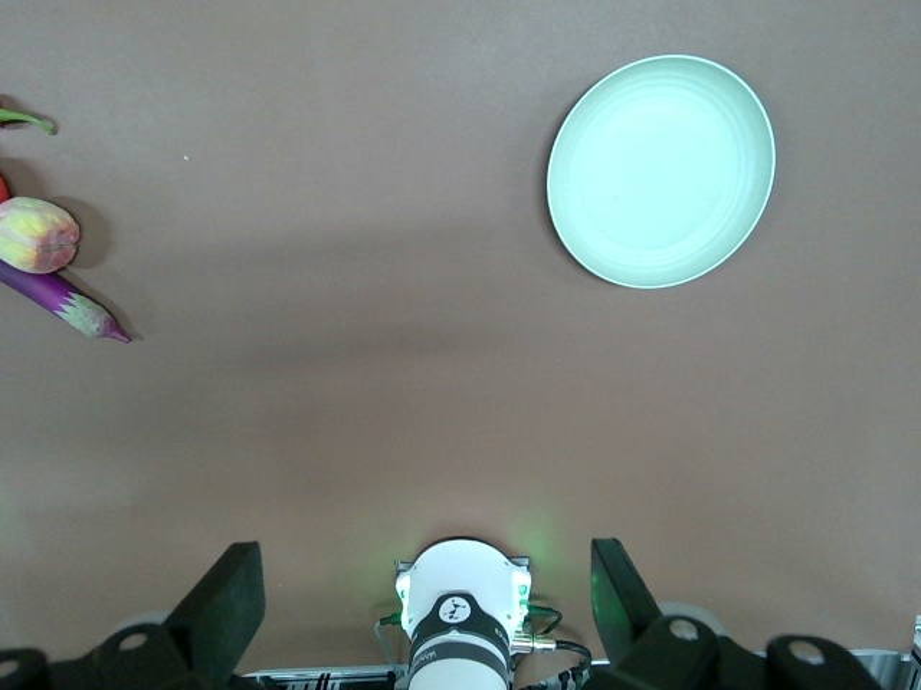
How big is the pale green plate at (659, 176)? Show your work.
Actual size ≈ 22.4 cm
Opposite edges: (585, 95), (737, 247)
Size in pixels = √((737 − 585)² + (247 − 95)²) = 215 px
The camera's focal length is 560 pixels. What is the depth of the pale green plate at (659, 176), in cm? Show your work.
Distance from the camera = focal length × actual size ÷ size in pixels = 560 × 22.4 ÷ 215 = 58.3 cm
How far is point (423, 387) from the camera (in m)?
0.673
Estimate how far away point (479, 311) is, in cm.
63.6
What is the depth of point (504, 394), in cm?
67.4
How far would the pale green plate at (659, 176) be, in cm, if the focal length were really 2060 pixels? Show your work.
Distance from the camera = focal length × actual size ÷ size in pixels = 2060 × 22.4 ÷ 215 = 214.6 cm
